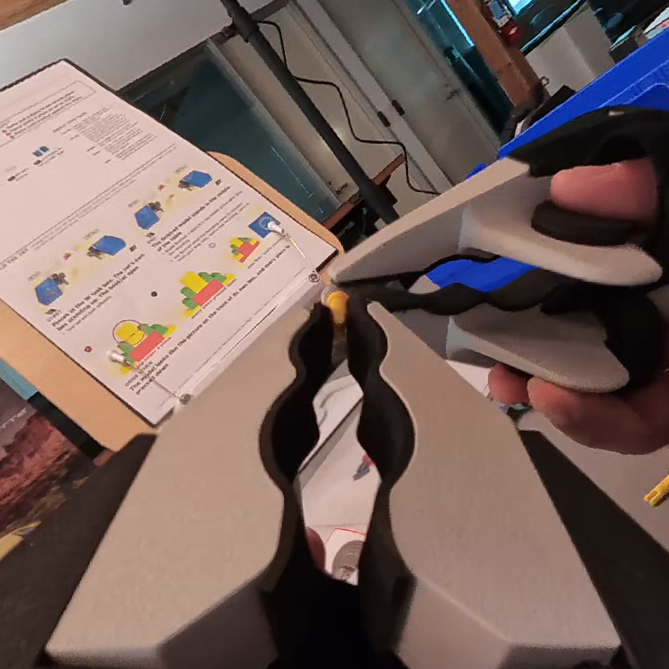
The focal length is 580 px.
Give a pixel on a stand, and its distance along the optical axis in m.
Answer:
(102, 231), 0.631 m

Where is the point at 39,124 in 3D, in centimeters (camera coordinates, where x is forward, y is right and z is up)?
(70.4, -34.1, 23.8)

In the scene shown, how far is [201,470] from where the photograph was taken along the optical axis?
0.09 m

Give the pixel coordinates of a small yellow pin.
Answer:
[336,301]

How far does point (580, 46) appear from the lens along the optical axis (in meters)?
4.98

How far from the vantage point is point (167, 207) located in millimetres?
661

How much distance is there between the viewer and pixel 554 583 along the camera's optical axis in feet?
0.23

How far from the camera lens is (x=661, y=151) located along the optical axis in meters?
0.15

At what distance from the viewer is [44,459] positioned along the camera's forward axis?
0.47 meters

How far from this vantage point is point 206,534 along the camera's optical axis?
0.251 feet

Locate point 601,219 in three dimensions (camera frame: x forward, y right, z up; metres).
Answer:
(0.152, 0.070, 0.029)

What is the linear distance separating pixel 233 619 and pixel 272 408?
40mm

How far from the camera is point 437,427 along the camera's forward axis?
0.10 meters
